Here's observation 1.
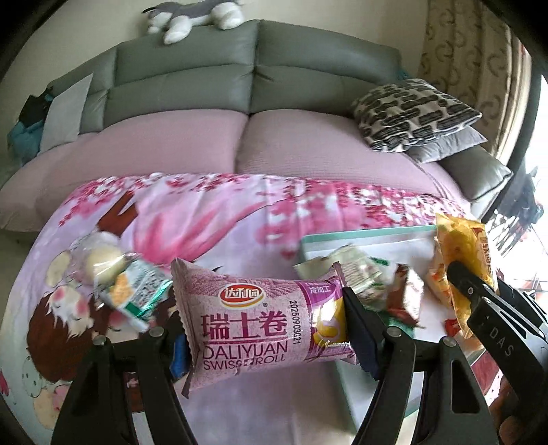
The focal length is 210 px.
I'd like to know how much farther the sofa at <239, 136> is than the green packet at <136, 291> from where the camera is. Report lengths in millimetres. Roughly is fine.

444

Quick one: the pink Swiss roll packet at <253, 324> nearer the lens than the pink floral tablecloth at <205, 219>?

yes

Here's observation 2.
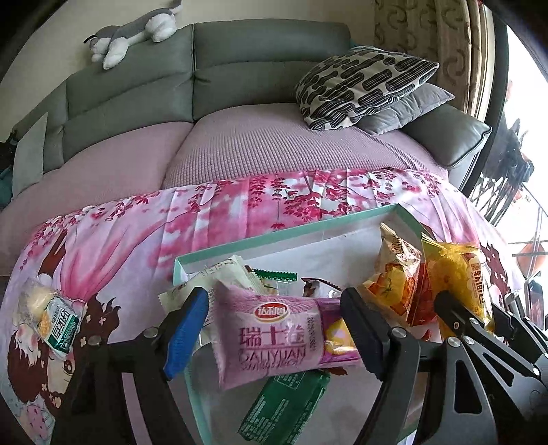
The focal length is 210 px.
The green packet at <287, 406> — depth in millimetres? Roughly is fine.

111

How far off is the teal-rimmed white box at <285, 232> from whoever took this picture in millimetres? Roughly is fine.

224

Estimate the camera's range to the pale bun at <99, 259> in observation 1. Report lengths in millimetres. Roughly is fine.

178

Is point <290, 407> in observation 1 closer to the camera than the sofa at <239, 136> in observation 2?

yes

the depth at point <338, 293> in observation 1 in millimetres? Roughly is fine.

98

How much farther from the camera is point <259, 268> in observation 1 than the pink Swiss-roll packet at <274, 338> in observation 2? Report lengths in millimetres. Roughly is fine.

158

